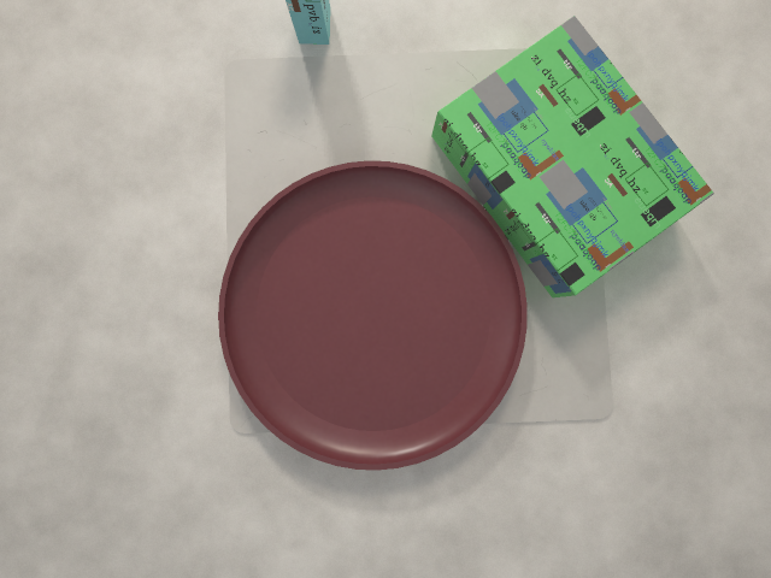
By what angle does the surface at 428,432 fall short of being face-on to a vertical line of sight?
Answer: ~27 deg
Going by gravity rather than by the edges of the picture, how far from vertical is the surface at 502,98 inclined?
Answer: ~90 deg
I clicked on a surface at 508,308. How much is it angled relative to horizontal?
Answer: ~33 deg
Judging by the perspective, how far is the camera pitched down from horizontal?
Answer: ~86 deg
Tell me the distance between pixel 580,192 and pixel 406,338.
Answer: ~15.2cm
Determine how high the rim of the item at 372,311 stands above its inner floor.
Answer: ~1.4cm
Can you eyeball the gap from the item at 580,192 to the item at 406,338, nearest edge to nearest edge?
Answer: ~0.6cm
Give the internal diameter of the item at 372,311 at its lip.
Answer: ~20.6cm
